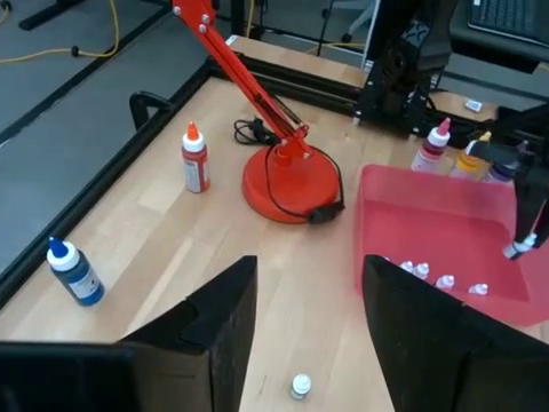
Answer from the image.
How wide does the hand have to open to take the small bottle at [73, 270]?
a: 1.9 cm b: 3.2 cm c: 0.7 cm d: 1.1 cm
b
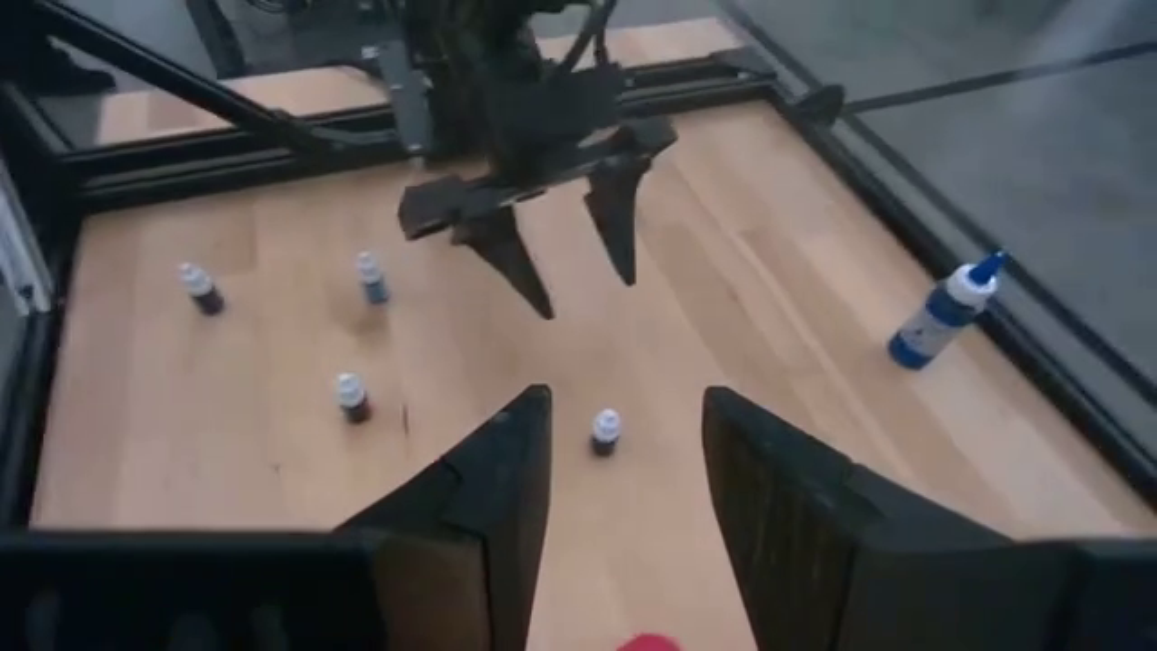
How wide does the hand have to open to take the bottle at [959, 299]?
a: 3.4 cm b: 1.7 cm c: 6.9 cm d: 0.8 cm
a
